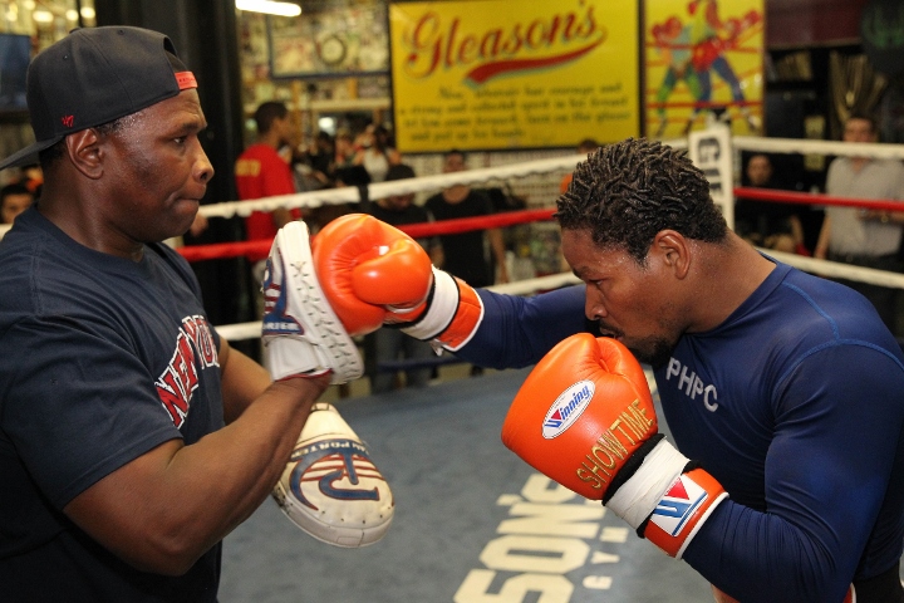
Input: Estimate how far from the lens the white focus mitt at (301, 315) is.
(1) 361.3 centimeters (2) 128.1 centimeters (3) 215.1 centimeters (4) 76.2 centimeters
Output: 3
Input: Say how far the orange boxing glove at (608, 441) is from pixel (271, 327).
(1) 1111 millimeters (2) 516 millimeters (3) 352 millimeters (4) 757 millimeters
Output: 2
